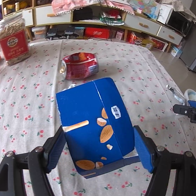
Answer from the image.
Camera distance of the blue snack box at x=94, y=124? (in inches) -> 3.9 inches
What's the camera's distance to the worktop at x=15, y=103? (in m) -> 0.185 metres
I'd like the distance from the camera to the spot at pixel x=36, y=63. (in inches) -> 10.3 inches
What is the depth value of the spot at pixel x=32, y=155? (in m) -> 0.060 metres
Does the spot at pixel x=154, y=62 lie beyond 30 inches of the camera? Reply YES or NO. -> NO
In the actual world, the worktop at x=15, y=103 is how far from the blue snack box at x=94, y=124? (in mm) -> 194 millimetres
